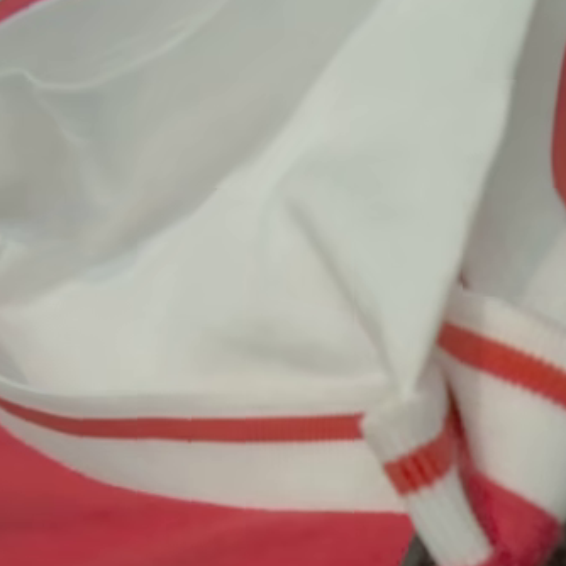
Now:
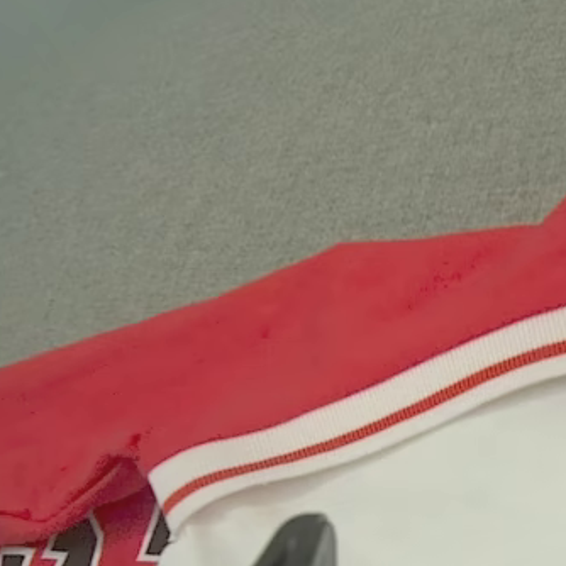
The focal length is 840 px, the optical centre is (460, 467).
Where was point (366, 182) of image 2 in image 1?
hidden
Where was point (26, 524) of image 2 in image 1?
moved
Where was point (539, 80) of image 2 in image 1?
out of view
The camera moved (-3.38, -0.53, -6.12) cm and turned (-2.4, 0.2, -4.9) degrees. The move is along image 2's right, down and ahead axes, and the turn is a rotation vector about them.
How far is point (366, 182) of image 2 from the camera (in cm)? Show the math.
Match in image 1: hidden, so can't triangulate
Depth ≈ 27.2 cm
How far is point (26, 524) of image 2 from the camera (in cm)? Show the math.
Match in image 1: it moved, so can't triangulate
Depth ≈ 25.5 cm
